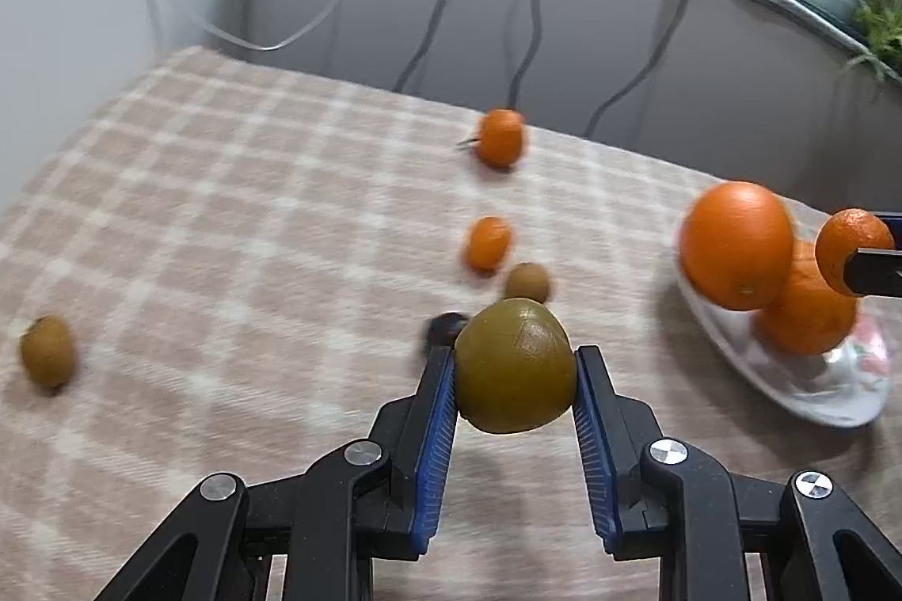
Any idea how wide the greenish-brown fruit @ (515,367) is? Report lengths in mm. Tell me briefly.
Around 27 mm, I'd say.
Is it the greenish-brown fruit @ (515,367) or the bench @ (225,201) that's closer to the camera? Tell me briefly.
Going with the greenish-brown fruit.
